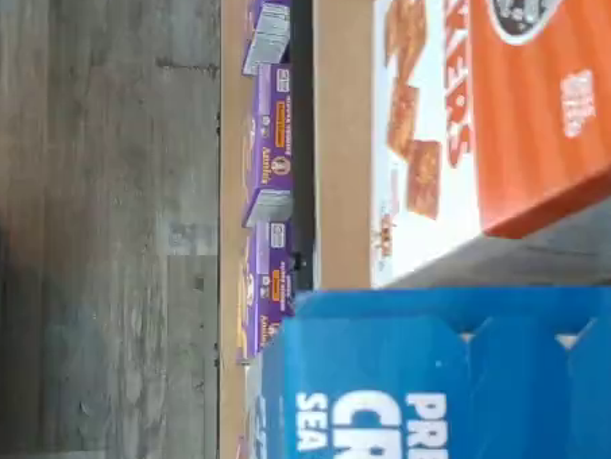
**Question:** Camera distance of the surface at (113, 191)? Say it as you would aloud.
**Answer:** One hundred eight centimetres

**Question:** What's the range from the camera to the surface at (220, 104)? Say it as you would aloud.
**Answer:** One hundred eleven centimetres

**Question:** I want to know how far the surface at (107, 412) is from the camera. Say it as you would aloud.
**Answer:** One hundred two centimetres

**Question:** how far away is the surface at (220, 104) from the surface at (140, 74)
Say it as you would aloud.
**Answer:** Twelve centimetres

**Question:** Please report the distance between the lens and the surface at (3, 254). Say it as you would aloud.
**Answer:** One hundred four centimetres

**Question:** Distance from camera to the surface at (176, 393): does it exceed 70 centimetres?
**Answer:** Yep

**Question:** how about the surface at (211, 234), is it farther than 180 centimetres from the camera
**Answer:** Nope

